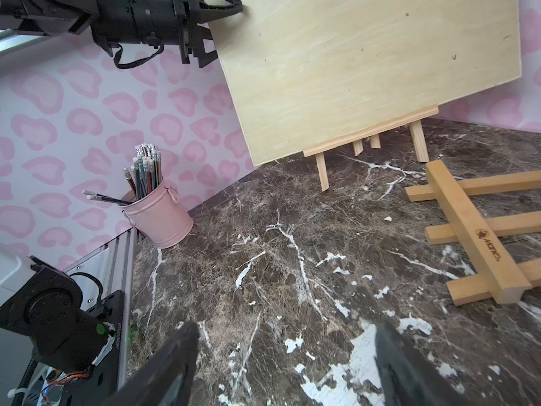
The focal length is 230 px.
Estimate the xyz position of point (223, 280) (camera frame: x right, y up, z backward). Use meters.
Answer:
(-0.073, -0.117, -0.368)

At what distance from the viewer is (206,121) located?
23.66 inches

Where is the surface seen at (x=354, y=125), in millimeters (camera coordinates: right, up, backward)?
(147, 124, -385)

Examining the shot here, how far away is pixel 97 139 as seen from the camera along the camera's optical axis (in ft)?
1.718

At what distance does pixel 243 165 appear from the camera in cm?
69.0

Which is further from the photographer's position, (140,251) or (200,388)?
(140,251)

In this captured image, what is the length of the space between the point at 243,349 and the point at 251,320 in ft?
0.106

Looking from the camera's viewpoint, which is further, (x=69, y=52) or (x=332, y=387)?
(x=69, y=52)

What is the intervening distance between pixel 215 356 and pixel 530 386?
300mm

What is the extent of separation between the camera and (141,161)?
16.80 inches

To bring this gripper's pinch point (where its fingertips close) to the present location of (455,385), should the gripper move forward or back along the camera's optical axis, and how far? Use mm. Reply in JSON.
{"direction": "forward", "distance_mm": 88}

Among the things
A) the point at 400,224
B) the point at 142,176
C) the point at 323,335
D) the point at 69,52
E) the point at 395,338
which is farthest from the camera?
the point at 69,52

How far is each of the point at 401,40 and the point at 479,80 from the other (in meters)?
0.137

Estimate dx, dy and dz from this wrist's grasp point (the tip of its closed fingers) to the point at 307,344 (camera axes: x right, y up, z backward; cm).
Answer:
(3.6, -9.8, -15.8)

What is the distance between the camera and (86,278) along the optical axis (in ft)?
1.704

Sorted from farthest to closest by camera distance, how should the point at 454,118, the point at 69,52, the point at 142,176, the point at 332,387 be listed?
the point at 454,118
the point at 69,52
the point at 142,176
the point at 332,387

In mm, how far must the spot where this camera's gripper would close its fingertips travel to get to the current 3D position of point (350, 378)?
177

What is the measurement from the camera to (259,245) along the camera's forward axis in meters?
0.398

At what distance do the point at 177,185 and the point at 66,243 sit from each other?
0.921ft

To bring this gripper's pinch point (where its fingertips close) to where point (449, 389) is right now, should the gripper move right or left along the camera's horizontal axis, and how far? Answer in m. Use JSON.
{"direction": "right", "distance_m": 0.042}

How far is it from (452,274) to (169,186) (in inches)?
19.08

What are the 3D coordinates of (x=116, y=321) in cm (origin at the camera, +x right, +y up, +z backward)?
(-24.5, -17.7, -37.8)

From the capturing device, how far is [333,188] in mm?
435

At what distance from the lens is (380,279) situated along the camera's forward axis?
0.895ft

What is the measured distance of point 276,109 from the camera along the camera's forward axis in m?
0.402

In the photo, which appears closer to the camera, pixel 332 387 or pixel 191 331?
pixel 191 331

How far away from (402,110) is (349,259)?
24.9 centimetres
